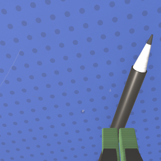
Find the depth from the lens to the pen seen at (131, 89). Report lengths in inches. 5.4
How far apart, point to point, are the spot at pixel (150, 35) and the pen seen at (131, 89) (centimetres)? 3.5
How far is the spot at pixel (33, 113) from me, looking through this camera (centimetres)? 16.6
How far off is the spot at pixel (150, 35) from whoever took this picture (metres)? 0.130
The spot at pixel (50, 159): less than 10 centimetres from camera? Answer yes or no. no
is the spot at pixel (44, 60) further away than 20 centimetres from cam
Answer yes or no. no
